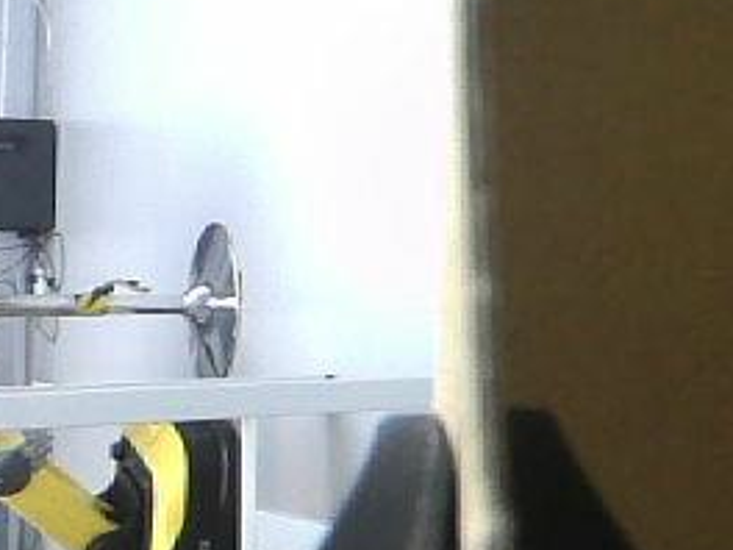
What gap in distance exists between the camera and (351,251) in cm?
295.1

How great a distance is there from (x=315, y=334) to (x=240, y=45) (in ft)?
2.771

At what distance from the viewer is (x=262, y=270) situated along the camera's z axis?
3.335 meters

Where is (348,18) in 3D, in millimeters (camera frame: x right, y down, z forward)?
(-41, -565, 2986)

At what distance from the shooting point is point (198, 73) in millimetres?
3722

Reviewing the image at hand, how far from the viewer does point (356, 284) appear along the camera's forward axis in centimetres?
293.5

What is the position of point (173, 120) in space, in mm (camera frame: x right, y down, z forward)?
(-540, -435, 3872)

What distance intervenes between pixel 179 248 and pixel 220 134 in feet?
1.279

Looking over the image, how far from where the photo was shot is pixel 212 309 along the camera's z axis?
3.575 metres

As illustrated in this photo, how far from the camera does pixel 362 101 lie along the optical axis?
115.29 inches

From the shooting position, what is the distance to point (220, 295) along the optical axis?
353.5 cm

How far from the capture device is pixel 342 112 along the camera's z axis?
300.4cm

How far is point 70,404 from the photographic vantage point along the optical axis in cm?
178.0

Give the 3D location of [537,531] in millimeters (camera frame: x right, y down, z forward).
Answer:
(12, 17, 95)
